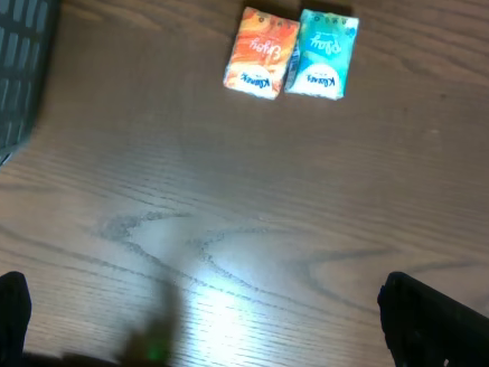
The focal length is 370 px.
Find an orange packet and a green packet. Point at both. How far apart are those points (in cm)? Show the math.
Orange packet: at (263, 46), depth ~ 33.5 cm
Green packet: at (321, 57), depth ~ 32.8 cm
Gap in the image plane ~ 5.3 cm
Depth gap = 33.5 - 32.8 = 0.7 cm
Straight-line distance = sqrt(gap in the image plane**2 + depth gap**2) = sqrt(5.3**2 + 0.7**2) = 5.3 cm
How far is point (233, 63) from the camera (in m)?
0.341
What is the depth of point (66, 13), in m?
0.370
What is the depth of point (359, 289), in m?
0.394
